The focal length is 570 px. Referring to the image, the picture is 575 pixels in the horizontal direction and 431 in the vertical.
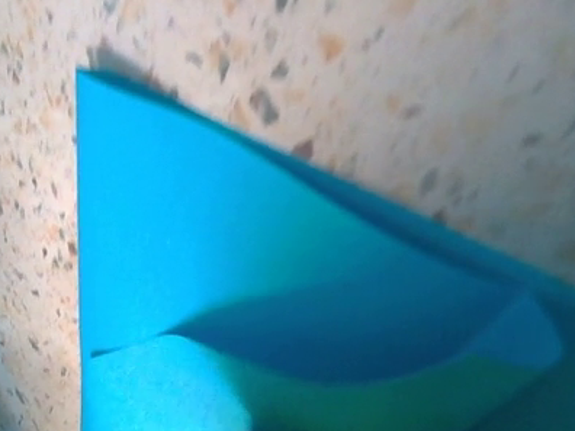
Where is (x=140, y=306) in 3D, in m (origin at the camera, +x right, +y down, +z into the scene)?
(-0.026, 0.016, 0.097)

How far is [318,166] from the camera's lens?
0.229 ft

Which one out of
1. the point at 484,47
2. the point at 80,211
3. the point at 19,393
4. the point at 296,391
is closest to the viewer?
the point at 484,47

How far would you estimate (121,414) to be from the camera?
0.114 m

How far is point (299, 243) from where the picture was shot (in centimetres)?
7.1

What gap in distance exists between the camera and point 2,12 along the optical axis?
10.3cm

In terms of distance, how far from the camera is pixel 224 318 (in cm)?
8.4

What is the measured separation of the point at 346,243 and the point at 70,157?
6.0 cm

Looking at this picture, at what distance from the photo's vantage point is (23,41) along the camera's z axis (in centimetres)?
10.1

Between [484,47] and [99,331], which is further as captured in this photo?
[99,331]

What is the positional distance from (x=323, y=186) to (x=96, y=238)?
0.165 ft

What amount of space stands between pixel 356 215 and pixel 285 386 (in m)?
0.029

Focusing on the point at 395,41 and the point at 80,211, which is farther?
the point at 80,211

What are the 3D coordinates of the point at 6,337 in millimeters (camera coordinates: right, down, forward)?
(-75, 32, 145)

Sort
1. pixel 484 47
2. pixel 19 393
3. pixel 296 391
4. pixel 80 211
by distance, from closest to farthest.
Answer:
pixel 484 47 < pixel 296 391 < pixel 80 211 < pixel 19 393

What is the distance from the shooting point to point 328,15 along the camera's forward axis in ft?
0.209

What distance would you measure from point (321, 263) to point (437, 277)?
0.015m

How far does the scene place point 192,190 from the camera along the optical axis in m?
0.081

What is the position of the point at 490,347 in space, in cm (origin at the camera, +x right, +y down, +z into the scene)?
(2.1, 1.4, 6.0)

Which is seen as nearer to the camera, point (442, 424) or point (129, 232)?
point (442, 424)

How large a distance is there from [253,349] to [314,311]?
14 millimetres

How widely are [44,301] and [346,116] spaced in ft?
0.298

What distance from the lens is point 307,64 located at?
67 mm
